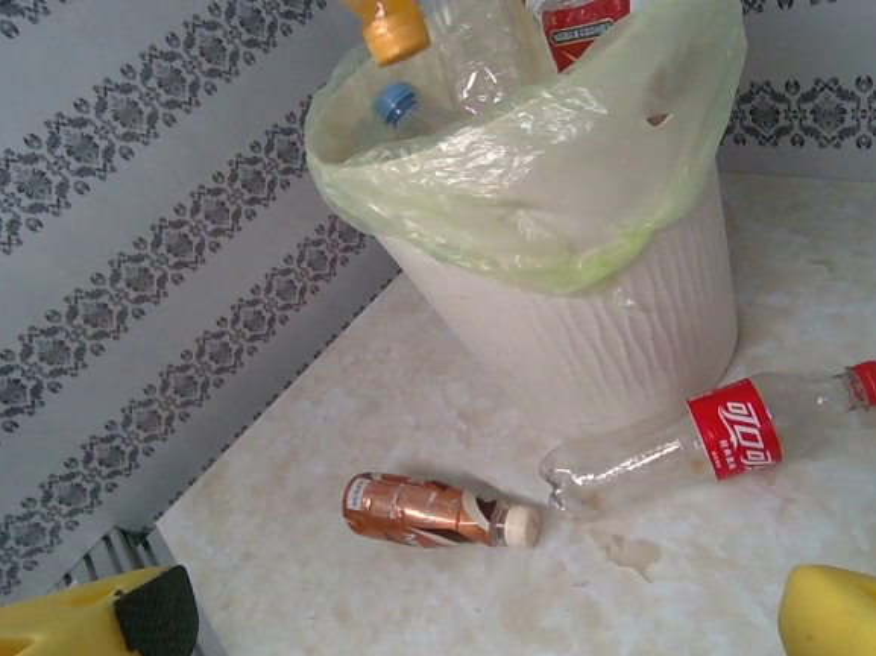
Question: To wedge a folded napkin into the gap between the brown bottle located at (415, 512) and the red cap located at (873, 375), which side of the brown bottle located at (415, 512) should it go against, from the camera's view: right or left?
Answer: Right

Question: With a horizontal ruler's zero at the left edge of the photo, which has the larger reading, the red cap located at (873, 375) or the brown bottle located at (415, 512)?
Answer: The red cap

